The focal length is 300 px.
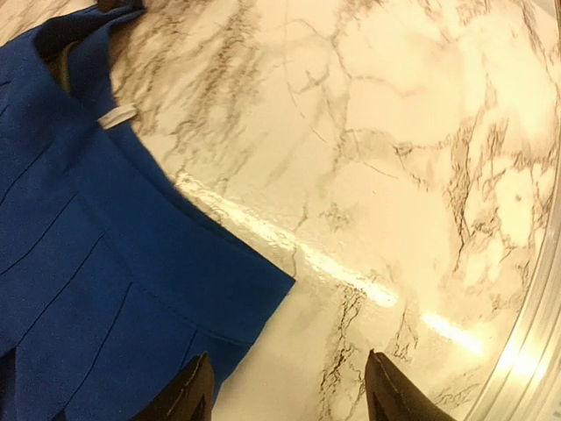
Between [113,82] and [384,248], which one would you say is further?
[113,82]

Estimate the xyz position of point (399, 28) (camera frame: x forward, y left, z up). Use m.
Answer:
(0.185, -0.087, 0.144)

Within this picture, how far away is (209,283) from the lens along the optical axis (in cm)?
15.3

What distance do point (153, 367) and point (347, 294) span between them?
119mm

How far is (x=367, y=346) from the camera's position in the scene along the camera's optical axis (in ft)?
0.496

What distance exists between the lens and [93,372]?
14.0cm

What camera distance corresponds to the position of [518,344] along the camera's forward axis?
14.7 cm

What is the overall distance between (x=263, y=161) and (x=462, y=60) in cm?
17.6

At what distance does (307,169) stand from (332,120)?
0.036 metres

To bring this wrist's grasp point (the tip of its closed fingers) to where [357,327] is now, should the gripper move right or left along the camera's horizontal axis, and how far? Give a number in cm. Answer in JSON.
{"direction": "right", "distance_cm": 3.8}

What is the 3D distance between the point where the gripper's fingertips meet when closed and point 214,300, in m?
0.071

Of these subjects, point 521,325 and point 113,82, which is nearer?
point 521,325

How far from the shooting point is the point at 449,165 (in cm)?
16.7

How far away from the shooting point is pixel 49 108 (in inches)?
6.04

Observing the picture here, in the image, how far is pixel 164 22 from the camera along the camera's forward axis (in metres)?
0.189

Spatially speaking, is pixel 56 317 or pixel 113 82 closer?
pixel 56 317

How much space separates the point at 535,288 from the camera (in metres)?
0.153

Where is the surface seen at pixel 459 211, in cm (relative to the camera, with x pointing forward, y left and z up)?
(16.2, -10.8, 0.3)

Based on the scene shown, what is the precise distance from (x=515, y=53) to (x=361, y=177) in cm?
20.8

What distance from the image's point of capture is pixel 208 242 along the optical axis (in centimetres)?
15.7

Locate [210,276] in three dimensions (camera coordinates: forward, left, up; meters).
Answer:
(0.154, 0.040, -0.032)

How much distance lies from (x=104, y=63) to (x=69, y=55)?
30 millimetres

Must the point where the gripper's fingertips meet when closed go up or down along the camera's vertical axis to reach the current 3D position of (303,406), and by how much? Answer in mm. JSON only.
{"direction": "down", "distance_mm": 56}

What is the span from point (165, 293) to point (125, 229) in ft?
0.146

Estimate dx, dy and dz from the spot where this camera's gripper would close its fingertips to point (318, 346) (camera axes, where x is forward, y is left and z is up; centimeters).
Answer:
(5.9, -1.7, -1.8)
